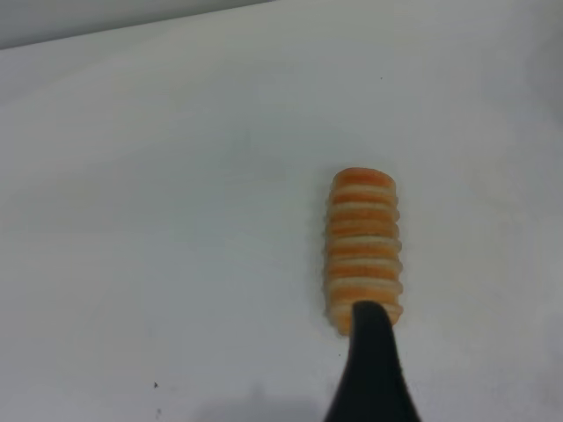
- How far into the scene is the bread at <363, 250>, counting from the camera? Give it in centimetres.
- It's 45.2 cm away.
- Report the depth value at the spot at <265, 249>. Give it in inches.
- Approximately 19.5 in.
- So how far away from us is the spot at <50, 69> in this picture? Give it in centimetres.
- The camera is 56.6 cm from the spot at <50, 69>.
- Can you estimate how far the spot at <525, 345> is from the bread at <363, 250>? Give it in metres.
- Estimated: 0.161 m.
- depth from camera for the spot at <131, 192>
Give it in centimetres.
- Around 51.5 cm.
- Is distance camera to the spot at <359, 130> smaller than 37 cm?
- No.
